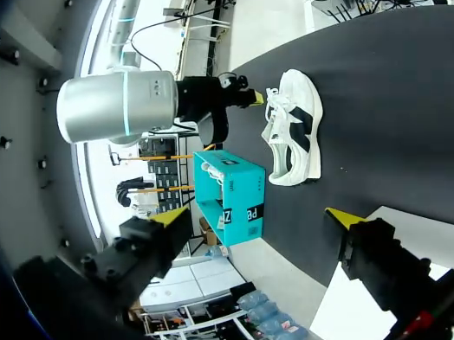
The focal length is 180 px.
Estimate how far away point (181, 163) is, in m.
3.193
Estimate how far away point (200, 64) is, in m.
3.237
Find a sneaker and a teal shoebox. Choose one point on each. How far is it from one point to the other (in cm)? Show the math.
Sneaker: at (294, 108), depth ≈ 40.7 cm
Teal shoebox: at (231, 203), depth ≈ 57.0 cm
Difference across the image ≈ 31.9 cm
Depth difference = 57.0 - 40.7 = 16.3 cm
Total distance = √(difference across the image² + depth difference²) = √(31.9² + 16.3²) = 35.8 cm
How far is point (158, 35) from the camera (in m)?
2.593
